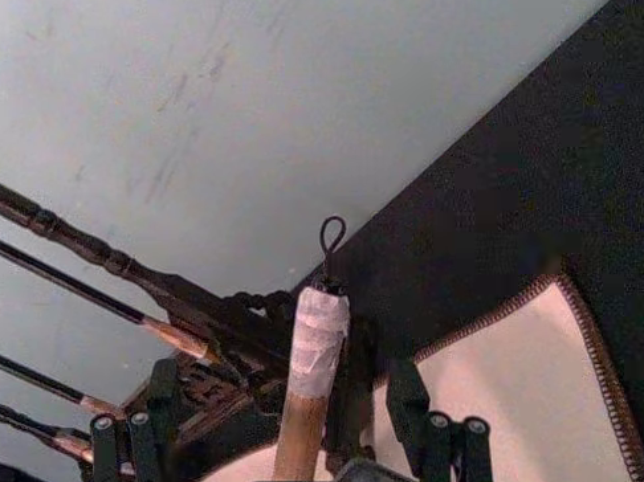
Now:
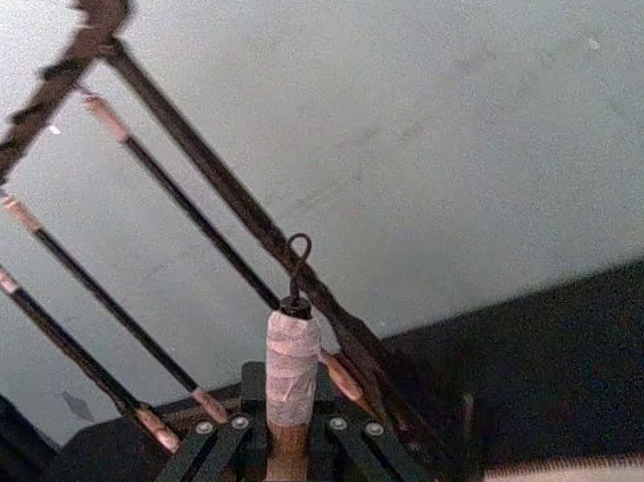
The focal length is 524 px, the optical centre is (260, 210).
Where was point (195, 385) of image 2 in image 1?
[81, 395]
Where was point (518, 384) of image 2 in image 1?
[397, 285]
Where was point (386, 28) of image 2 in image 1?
out of view
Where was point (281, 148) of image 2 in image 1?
[112, 131]
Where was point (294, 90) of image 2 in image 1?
[92, 68]
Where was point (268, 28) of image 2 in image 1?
[36, 14]
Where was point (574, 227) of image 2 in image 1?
[409, 109]
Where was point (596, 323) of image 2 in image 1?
[452, 198]
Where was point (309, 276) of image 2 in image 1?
[99, 246]
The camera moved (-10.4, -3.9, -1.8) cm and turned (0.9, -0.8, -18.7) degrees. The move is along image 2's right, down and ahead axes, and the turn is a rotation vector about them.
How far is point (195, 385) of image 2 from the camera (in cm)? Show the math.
Same point in image 1: (81, 395)
Lens distortion: small
Corrected for the turn = (81, 395) rotated by (-0.9, 0.8, 18.7) degrees = (37, 337)
Disparity in x = 37 - 195 = -158 px
Pixels from centre = 37 - 260 = -223 px
Depth = (focal length * move right - pixels from centre * move ahead) / disparity = (524 * (-10.4) - (-223) * (-1.8)) / (-158) = (-5449.6 - 401.4) / (-158) = -5851 / (-158) = 37.0 cm
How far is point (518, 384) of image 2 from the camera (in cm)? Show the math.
Same point in image 1: (397, 285)
Lens distortion: small
Corrected for the turn = (397, 285) rotated by (-0.9, 0.8, 18.7) degrees = (372, 335)
Disparity in x = 372 - 518 = -146 px
Pixels from centre = 372 - 260 = 112 px
Depth = (focal length * move right - pixels from centre * move ahead) / disparity = (524 * (-10.4) - 112 * (-1.8)) / (-146) = (-5449.6 - (-201.6)) / (-146) = -5248 / (-146) = 35.9 cm
